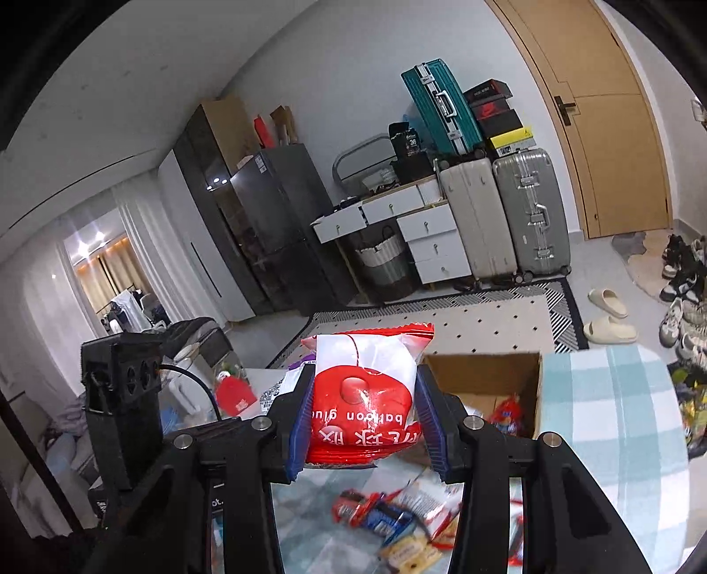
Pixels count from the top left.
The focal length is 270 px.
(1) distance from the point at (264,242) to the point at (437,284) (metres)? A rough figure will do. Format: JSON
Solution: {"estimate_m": 1.7}
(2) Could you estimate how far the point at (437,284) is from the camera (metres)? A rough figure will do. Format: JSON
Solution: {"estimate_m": 2.1}
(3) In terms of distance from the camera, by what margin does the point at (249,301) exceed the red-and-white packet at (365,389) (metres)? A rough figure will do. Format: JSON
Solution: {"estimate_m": 3.2}
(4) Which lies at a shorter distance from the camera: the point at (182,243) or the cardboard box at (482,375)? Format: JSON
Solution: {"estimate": "cardboard box at (482,375)"}
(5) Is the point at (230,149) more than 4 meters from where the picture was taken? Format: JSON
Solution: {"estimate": false}
